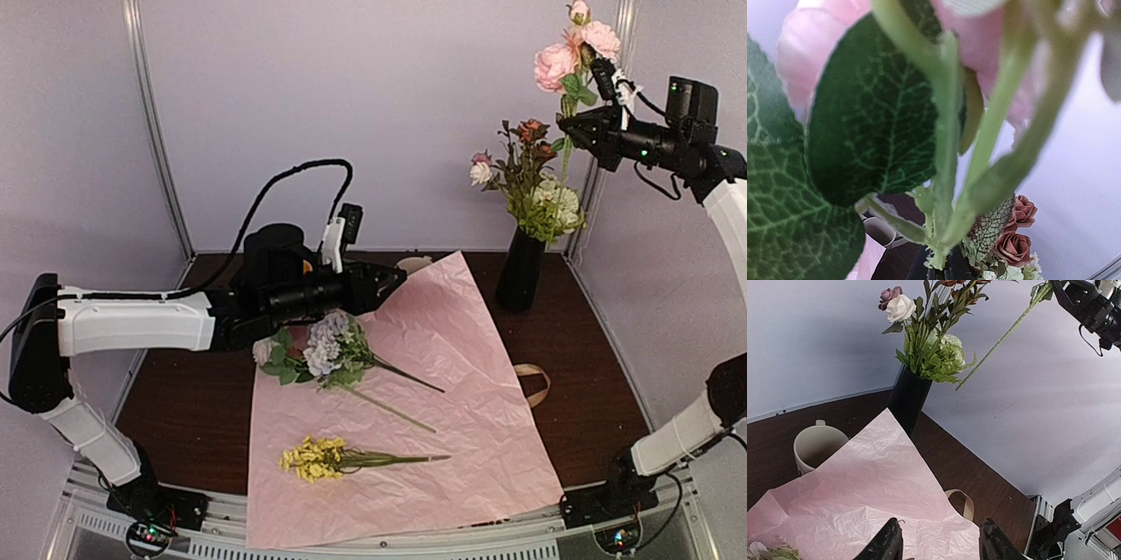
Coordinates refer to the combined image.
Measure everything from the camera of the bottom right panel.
Where's the cream mug at (817, 445) relative to the claw, left or right? Answer: Left.
Need to know: does aligning with the vase at (906, 399) require a leftward move of the jaws? Yes or no? Answer: Yes.
Tell me the along-axis distance from the gripper's tips to the vase at (906, 399). Report lengths in cm. Answer: Approximately 36.8cm.
What distance along the pointing axis separates the jaws from the cream mug at (817, 445)? Report lengths in cm. Answer: Approximately 18.1cm.
